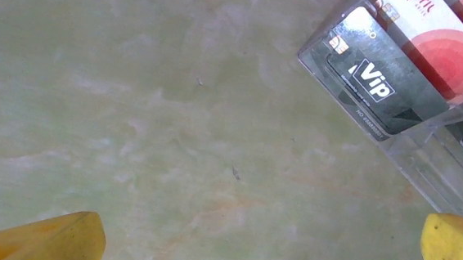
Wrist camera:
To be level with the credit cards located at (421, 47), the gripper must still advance 12.2 cm.
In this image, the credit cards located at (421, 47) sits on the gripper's right.
